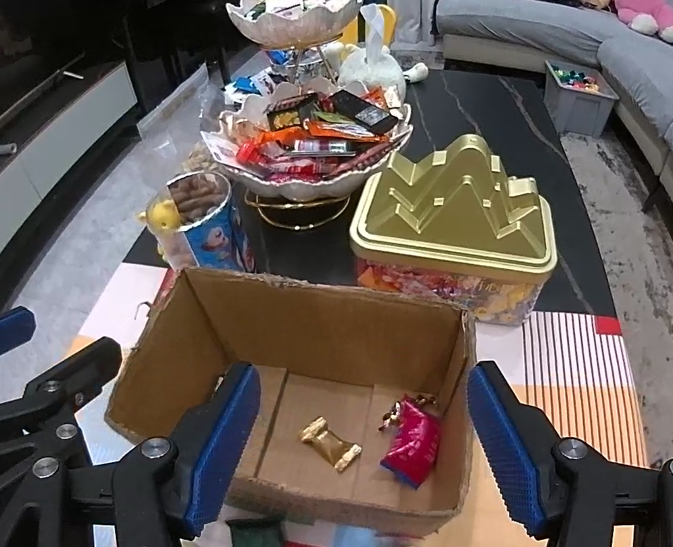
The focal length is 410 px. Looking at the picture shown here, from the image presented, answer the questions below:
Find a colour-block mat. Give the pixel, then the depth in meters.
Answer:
[575, 384], 0.376 meters

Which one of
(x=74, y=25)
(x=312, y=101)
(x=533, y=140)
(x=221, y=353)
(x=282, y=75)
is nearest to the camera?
(x=221, y=353)

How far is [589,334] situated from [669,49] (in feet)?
6.063

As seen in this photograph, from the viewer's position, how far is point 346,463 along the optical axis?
0.343 metres

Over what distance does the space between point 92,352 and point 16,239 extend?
1350 mm

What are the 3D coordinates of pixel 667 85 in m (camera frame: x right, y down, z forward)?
(1.080, -0.612, 0.893)

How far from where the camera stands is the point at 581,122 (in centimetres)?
136.6

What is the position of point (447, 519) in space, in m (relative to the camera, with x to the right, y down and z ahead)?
(0.060, 0.141, 0.194)

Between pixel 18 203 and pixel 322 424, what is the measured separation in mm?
1302

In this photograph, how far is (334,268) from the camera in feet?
1.693

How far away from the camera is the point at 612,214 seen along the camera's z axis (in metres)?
1.096

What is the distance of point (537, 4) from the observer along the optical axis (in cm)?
139.3

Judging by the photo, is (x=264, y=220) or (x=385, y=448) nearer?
(x=385, y=448)

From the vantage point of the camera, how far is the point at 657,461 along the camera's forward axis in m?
0.605

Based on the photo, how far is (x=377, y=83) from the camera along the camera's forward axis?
0.673 m

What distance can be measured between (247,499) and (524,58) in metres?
1.893

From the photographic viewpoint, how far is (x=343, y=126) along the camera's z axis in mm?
507

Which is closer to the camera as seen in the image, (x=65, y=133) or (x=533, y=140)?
(x=533, y=140)
